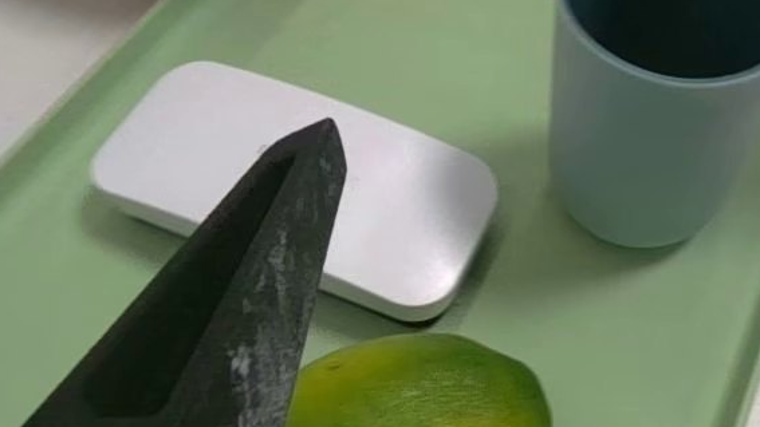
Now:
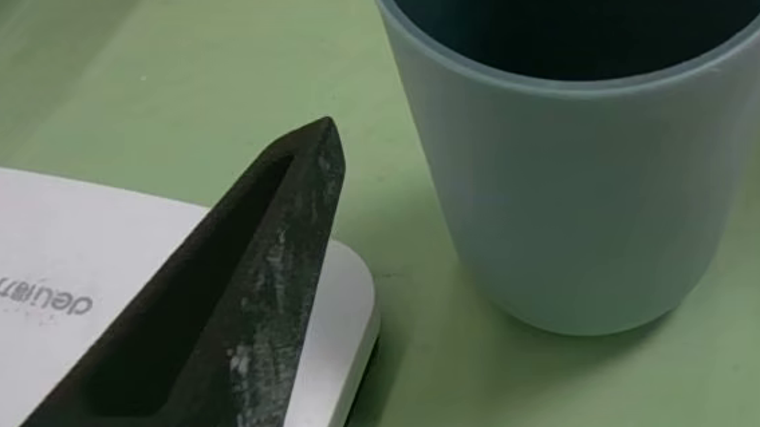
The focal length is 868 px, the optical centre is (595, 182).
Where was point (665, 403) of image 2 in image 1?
[671, 300]
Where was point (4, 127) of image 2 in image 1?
[235, 47]
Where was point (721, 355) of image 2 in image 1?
[713, 276]
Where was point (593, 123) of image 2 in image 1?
[668, 102]
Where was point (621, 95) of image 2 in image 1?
[686, 89]
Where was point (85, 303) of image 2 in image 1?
hidden
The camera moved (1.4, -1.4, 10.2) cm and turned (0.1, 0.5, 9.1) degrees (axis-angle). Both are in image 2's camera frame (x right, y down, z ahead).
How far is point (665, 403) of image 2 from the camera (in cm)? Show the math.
Match in image 1: (671, 300)
Lens distortion: small
Without the rotation = (671, 300) rotated by (-0.1, -0.5, -9.1) degrees = (681, 289)
Disparity in y = 289 - 403 = -114 px
Pixels from centre = 289 - 182 = 107 px
Depth = (focal length × move down - pixels from centre × move ahead) / disparity = (868 × (-1.4) - 107 × 10.2) / (-114) = (-1215.2 - 1091.4) / (-114) = -2306.6 / (-114) = 20.2 cm
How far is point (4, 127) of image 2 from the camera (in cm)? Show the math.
Match in image 1: (235, 47)
Lens distortion: small
Without the rotation = (235, 47) rotated by (-0.1, -0.5, -9.1) degrees = (209, 107)
Disparity in x = 209 - 4 = 205 px
Pixels from centre = 209 - 595 = -386 px
Depth = (focal length × move right - pixels from centre × move ahead) / disparity = (868 × 1.4 - (-386) × 10.2) / 205 = (1215.2 - (-3937.2)) / 205 = 5152.4 / 205 = 25.1 cm
